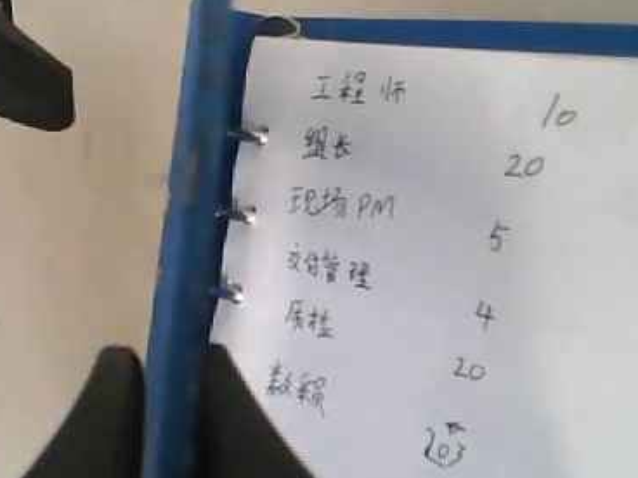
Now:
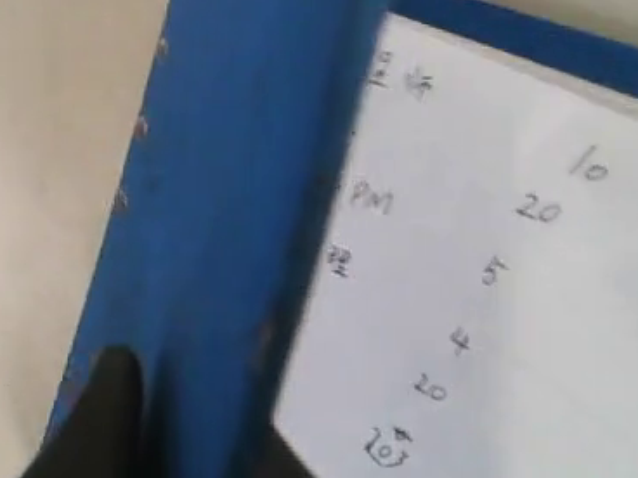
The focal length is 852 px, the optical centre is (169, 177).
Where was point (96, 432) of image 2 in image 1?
on the gripper
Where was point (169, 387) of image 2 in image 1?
on the gripper
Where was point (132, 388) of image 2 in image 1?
on the gripper
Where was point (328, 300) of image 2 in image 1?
out of view
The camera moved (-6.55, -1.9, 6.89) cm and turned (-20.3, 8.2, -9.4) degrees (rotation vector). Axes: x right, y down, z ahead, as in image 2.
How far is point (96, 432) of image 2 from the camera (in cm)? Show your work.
In image 1: it moves with the camera, so can't triangulate
Estimated depth ≈ 9.1 cm
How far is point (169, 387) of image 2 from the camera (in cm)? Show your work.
In image 1: it moves with the camera, so can't triangulate
Estimated depth ≈ 9.7 cm
